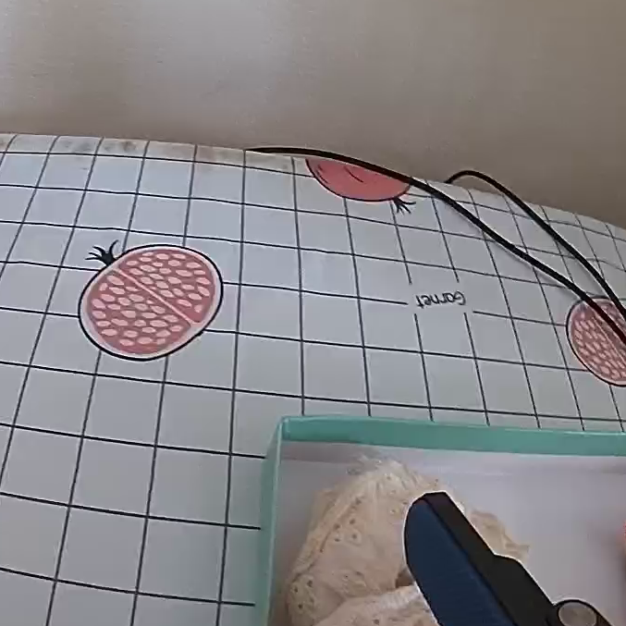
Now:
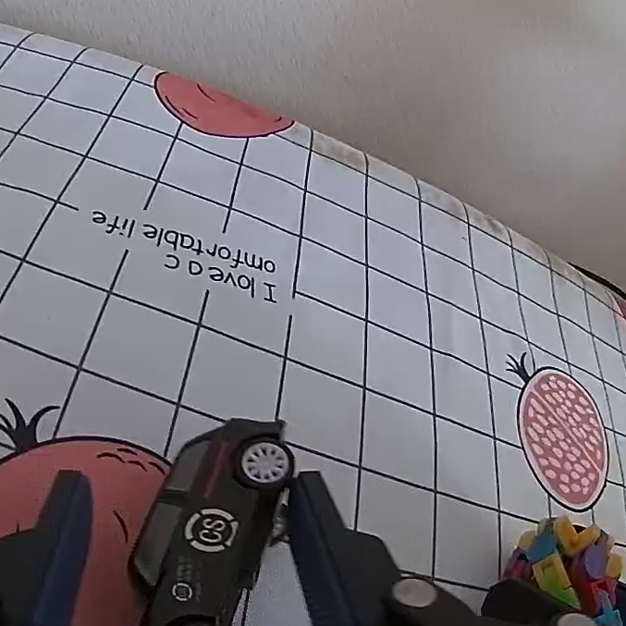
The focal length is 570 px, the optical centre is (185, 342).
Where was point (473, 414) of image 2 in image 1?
[30, 300]
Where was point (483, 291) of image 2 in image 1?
[88, 204]
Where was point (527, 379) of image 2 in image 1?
[110, 261]
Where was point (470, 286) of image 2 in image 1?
[74, 204]
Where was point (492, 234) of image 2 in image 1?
[122, 154]
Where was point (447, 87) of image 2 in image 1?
[104, 48]
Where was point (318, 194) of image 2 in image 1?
out of view
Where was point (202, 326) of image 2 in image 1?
out of view
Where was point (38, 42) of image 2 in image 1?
out of view
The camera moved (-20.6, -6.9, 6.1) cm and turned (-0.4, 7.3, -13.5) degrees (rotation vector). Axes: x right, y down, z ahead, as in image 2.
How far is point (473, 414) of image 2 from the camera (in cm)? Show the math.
Match in image 1: (30, 300)
Lens distortion: too large to triangulate
Depth ≈ 19.0 cm
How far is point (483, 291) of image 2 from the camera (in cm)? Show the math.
Match in image 1: (88, 204)
Lens distortion: too large to triangulate
Depth ≈ 23.2 cm
